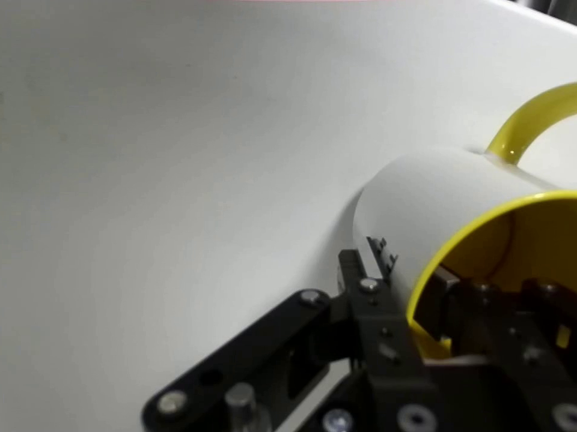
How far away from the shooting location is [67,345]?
0.259 meters

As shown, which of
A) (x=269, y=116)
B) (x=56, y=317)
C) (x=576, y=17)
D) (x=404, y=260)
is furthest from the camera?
(x=576, y=17)

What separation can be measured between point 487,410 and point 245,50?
186 mm

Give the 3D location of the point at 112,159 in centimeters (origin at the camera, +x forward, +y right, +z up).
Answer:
(22.7, -9.6, 3.1)

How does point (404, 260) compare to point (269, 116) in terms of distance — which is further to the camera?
point (269, 116)

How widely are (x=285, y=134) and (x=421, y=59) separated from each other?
0.076 meters

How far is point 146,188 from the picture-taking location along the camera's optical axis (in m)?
0.229

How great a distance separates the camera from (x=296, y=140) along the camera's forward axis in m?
0.213

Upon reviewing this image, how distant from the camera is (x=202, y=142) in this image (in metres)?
0.219

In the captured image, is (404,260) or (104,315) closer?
(404,260)

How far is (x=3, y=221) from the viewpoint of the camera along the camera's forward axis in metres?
0.244

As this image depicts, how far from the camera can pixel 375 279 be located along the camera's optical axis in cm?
12.9

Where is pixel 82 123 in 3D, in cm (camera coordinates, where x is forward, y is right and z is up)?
(22.4, -11.0, 4.9)

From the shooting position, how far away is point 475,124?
0.661ft

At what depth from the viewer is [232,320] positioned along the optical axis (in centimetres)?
24.2

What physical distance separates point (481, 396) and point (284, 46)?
0.176 m

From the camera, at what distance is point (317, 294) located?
0.125 m

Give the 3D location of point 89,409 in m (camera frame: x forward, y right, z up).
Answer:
(0.269, -0.127, -0.124)

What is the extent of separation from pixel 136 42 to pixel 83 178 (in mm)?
79

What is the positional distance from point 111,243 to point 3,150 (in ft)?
0.251

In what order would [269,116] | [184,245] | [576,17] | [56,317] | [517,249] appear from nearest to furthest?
[517,249] → [269,116] → [184,245] → [56,317] → [576,17]

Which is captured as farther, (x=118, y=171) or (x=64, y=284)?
(x=64, y=284)

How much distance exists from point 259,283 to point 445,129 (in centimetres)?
12.9
